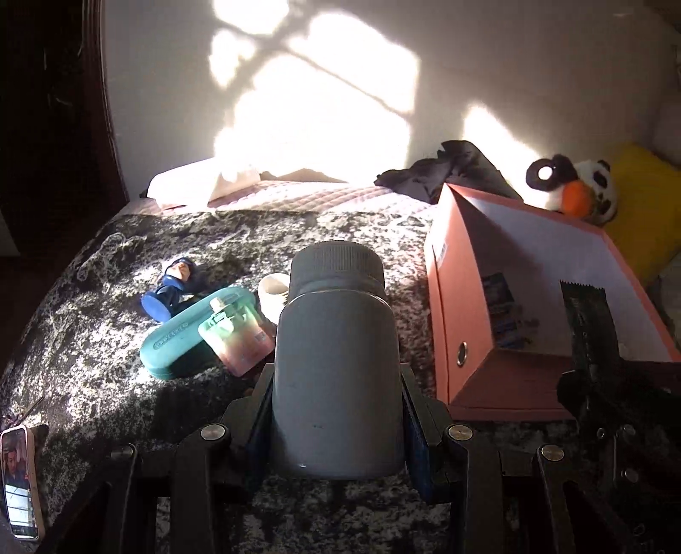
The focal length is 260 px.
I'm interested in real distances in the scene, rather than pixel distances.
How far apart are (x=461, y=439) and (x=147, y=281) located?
484mm

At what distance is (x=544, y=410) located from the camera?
27.4 cm

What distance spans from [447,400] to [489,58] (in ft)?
2.43

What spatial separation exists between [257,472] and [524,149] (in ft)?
2.96

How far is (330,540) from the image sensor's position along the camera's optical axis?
205mm

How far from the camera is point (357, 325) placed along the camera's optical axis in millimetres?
90

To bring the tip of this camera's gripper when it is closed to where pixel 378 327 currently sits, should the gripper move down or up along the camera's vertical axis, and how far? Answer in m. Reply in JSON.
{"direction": "up", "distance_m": 0.023}

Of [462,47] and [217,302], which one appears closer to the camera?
[217,302]

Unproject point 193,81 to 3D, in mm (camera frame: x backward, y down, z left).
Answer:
(-578, -511, 363)

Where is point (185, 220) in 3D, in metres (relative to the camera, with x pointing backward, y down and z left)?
(-0.537, -0.130, 0.300)

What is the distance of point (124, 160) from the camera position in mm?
712

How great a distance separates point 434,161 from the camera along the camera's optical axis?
0.69 meters

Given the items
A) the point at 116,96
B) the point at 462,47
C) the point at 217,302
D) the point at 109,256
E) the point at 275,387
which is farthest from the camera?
the point at 116,96

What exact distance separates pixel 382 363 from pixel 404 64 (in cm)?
72.4

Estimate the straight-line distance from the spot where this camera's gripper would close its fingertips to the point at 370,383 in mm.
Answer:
49

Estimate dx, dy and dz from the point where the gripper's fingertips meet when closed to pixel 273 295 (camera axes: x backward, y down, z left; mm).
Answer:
(-216, -25, 76)

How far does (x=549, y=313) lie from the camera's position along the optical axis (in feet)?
1.40

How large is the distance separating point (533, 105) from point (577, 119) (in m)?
0.16

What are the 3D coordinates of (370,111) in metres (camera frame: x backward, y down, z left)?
(-0.646, -0.417, -0.072)

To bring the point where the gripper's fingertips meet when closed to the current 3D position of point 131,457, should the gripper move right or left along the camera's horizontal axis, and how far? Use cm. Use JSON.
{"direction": "left", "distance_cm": 5.4}

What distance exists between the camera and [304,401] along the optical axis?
3.16 inches

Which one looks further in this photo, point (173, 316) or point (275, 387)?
point (173, 316)

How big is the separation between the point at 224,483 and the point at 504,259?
553 millimetres

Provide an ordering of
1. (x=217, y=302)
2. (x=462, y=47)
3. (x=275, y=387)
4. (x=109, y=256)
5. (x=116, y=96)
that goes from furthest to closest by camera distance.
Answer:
(x=116, y=96)
(x=462, y=47)
(x=109, y=256)
(x=217, y=302)
(x=275, y=387)

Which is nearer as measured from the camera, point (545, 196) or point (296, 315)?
point (296, 315)

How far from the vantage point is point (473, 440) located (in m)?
0.07

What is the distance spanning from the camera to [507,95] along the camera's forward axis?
0.58 metres
